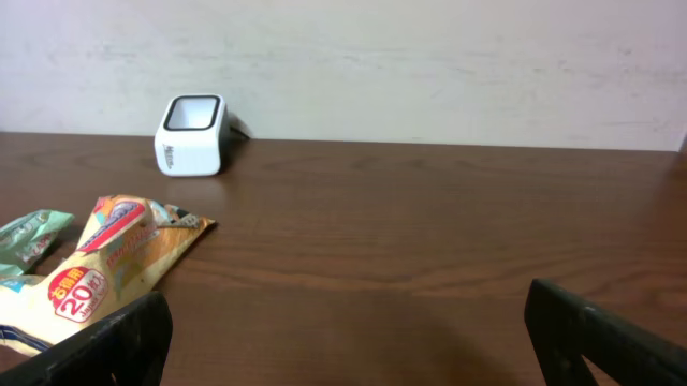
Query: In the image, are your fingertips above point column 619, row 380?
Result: Yes.
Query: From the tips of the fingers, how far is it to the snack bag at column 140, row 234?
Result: 27.7 cm.
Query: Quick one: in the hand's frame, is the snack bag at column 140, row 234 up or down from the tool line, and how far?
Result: 9.1 cm down.
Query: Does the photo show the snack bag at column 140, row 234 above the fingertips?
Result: Yes.
